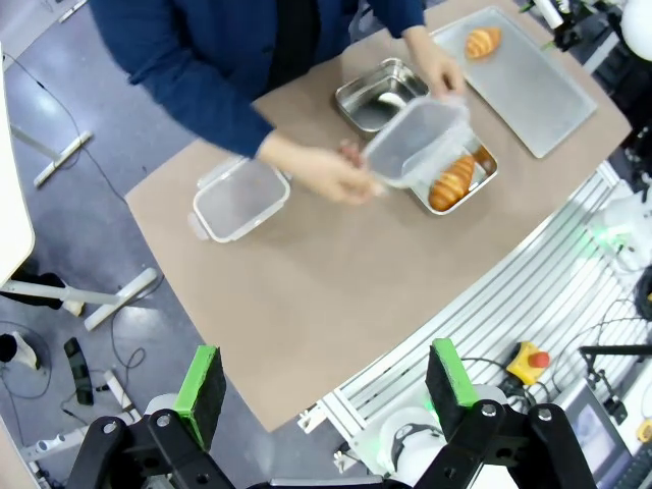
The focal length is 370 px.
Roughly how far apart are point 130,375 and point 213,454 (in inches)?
21.92

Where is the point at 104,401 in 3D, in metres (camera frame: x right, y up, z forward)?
(-1.134, -0.778, 1.545)

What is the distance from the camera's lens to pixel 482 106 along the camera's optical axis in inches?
29.79

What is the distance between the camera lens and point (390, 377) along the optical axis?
789mm

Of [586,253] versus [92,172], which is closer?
[586,253]

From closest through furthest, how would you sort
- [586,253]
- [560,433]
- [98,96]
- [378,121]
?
[560,433] → [378,121] → [586,253] → [98,96]

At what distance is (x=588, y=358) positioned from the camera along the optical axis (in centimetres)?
76.6

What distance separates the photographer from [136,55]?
19.40 inches

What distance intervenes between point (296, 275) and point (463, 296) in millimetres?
391

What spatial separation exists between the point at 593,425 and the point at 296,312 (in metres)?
0.791

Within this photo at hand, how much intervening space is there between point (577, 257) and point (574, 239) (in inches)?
1.84

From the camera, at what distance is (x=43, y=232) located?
172.3cm

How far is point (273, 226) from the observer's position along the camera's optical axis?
0.723 meters

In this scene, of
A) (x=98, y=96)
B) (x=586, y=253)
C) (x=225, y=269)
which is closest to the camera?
(x=225, y=269)

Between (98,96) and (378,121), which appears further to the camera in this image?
(98,96)

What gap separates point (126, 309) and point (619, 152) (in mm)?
2880

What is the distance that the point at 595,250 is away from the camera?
0.816 meters

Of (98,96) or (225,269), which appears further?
(98,96)

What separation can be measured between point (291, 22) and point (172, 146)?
4.506 ft

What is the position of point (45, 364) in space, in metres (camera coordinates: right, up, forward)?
(-1.585, -0.645, 1.589)

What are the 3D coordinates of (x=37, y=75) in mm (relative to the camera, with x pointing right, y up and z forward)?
(-2213, 1335, 1973)

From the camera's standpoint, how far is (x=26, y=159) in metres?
1.831

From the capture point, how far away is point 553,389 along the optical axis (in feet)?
2.489
